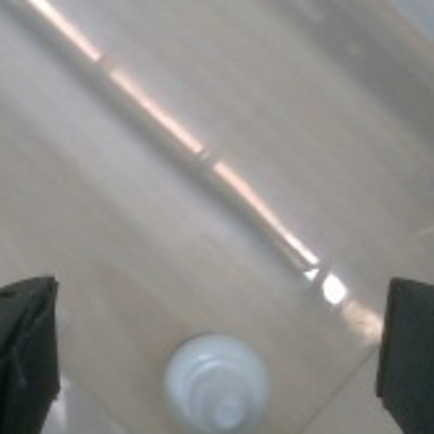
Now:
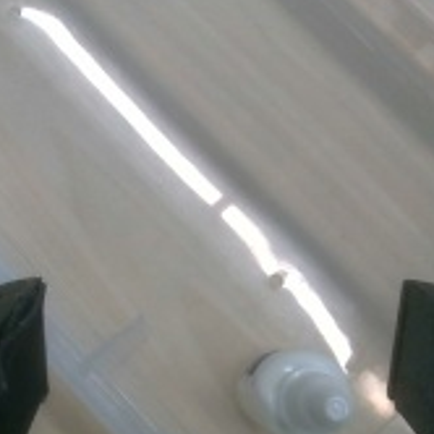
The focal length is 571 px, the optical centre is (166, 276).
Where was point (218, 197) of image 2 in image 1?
[141, 167]
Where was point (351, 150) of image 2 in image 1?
[284, 103]
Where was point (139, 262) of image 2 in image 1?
[57, 243]
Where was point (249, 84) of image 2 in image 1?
[168, 35]
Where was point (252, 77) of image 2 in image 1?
[170, 26]
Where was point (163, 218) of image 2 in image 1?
[80, 192]
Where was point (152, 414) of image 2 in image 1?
[80, 404]
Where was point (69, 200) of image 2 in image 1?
out of view
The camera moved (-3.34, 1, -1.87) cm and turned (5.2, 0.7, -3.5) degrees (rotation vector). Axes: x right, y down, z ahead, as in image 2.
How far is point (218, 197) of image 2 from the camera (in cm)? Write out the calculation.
In image 1: (141, 167)
Lens distortion: small
Without the rotation = (141, 167) rotated by (-5.2, -0.7, 3.5) degrees = (139, 218)
Parallax in x = 139 − 218 = -79 px
Pixels from centre = 139 − 166 = -27 px
Depth = (focal length × move right − pixels from centre × move ahead) ÷ parallax = (571 × (-3.34) − (-27) × (-1.87)) ÷ (-79) = (-1907.14 − 50.49) ÷ (-79) = -1957.63 ÷ (-79) = 24.8 cm
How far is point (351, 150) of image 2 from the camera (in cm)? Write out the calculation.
In image 1: (284, 103)
Lens distortion: small
Without the rotation = (284, 103) rotated by (-5.2, -0.7, 3.5) degrees = (283, 166)
Parallax in x = 283 − 351 = -68 px
Pixels from centre = 283 − 166 = 117 px
Depth = (focal length × move right − pixels from centre × move ahead) ÷ parallax = (571 × (-3.34) − 117 × (-1.87)) ÷ (-68) = (-1907.14 − (-218.79)) ÷ (-68) = -1688.35 ÷ (-68) = 24.8 cm
